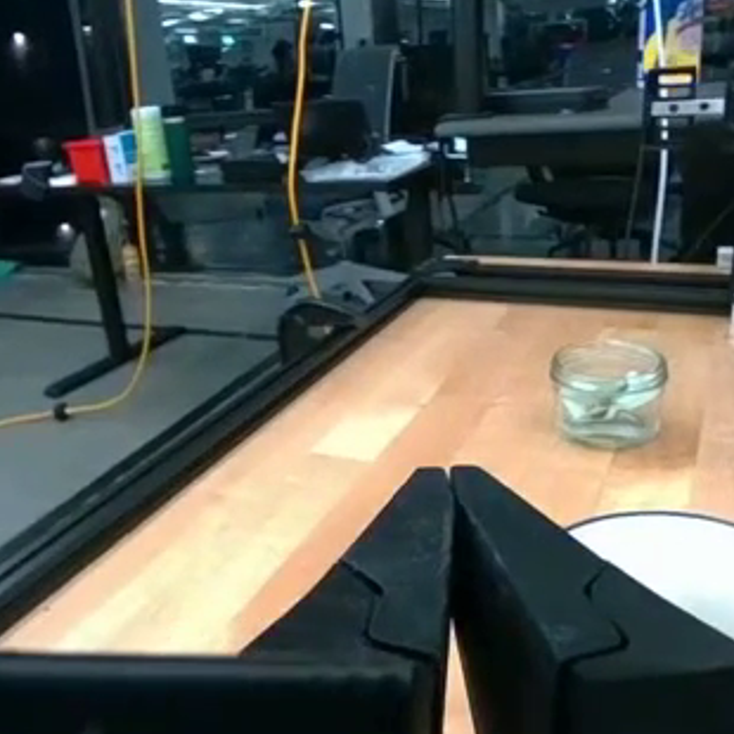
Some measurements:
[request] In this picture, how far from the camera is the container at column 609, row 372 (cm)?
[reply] 48.5
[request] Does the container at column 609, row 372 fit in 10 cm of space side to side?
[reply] yep
